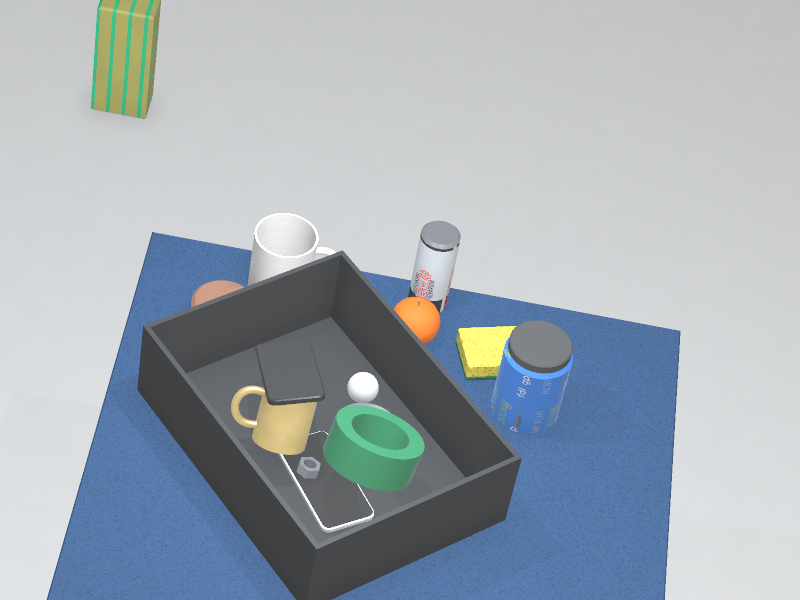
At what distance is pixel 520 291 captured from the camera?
174.31 inches

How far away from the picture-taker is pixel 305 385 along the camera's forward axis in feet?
9.841

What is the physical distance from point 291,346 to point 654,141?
1836 millimetres

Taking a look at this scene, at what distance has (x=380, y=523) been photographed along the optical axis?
9.434 feet

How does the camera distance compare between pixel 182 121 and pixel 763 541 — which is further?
pixel 182 121

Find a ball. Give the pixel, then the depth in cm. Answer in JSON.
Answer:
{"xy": [362, 387], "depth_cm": 307.7}

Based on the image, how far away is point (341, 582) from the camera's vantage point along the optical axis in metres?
2.917

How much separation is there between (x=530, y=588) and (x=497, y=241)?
1.594 m

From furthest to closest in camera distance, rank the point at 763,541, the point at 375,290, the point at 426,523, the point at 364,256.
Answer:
the point at 364,256
the point at 763,541
the point at 375,290
the point at 426,523

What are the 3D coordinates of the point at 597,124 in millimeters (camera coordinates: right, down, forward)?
(388, -344, 4783)

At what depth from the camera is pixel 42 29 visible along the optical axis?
475.1 cm

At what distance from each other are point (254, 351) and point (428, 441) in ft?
0.863

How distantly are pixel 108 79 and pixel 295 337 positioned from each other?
1463 millimetres

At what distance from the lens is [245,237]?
442.7 centimetres

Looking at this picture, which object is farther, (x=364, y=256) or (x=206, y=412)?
(x=364, y=256)

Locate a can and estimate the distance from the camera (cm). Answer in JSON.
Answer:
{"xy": [435, 263], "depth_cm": 321.3}

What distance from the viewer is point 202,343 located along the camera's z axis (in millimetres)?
3126

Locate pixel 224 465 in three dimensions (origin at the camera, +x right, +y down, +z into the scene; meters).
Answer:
(-0.214, 0.202, 2.970)

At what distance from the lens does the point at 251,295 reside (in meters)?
3.118
